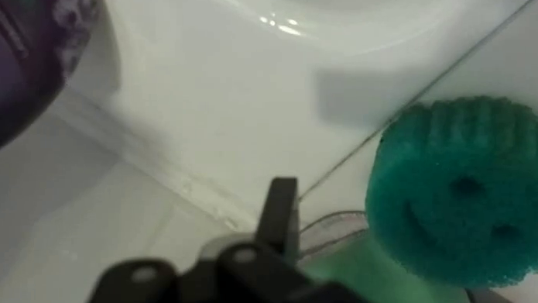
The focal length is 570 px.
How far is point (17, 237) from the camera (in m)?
0.269
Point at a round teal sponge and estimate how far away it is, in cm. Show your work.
Location: (472, 203)
Edges: (466, 98), (480, 286)
Span in the image = sqrt((480 - 466)^2 + (286 - 98)^2) = 189 px
True span: about 9.1 cm
Depth = focal length * true span / span in the image = 570 * 9.1 / 189 = 27.4 cm
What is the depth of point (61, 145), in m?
0.314
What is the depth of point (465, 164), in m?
0.241
